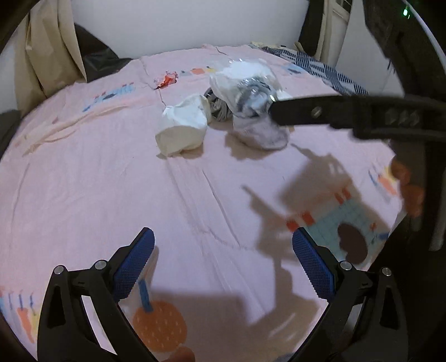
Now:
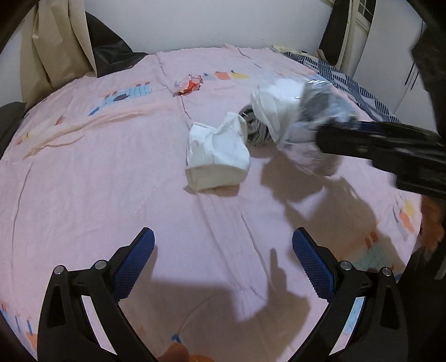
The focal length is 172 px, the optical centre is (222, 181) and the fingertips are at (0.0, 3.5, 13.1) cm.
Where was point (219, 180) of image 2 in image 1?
[181, 142]
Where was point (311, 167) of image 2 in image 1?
[260, 128]
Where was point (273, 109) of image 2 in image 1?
[226, 86]
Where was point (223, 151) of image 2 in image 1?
[183, 117]
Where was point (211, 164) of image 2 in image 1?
[172, 127]
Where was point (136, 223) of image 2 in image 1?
[117, 183]
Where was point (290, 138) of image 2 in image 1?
[241, 108]
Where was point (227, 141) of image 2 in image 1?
[187, 111]
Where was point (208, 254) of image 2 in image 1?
[171, 201]
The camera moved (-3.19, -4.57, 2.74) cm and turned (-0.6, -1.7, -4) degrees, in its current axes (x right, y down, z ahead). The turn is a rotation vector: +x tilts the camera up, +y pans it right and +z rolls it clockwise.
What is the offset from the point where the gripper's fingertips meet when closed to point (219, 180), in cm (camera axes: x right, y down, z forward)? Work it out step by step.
Same point in image 1: (181, 142)
Lens distortion: small
Corrected for the turn = (181, 142) rotated by (0.6, 1.7, 4) degrees = (189, 138)
Disparity in y = 138 − 180 = -42 px
Pixels from centre = 138 − 181 = -43 px
Depth = (focal length × move down − pixels from centre × move ahead) / disparity = (172 × (-4.57) − (-43) × 2.74) / (-42) = (-786.04 − (-117.82)) / (-42) = -668.22 / (-42) = 15.9 cm
Right of the camera = (x − centre x) × depth / focal length = (219 − 222) × 15.9 / 172 = -0.3 cm
Down from the camera = (y − centre y) × depth / focal length = (180 − 181) × 15.9 / 172 = -0.1 cm
From the fingertips = (right, down, depth) − fingertips = (-0.3, -0.1, 15.9) − (0.0, 3.5, 13.1) = (-0.3, -3.6, 2.8) cm
Between the fingers? no
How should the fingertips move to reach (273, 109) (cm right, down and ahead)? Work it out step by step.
Same point in image 1: (226, 86)
Lens distortion: too large to triangulate
Estimated depth ≈ 15.1 cm
Right of the camera ≈ 5.0 cm
Down from the camera ≈ -7.0 cm
From the fingertips = (right, down, depth) − fingertips = (5.0, -7.0, 15.1) − (0.0, 3.5, 13.1) = (5.0, -10.5, 2.0) cm
Between the fingers? no
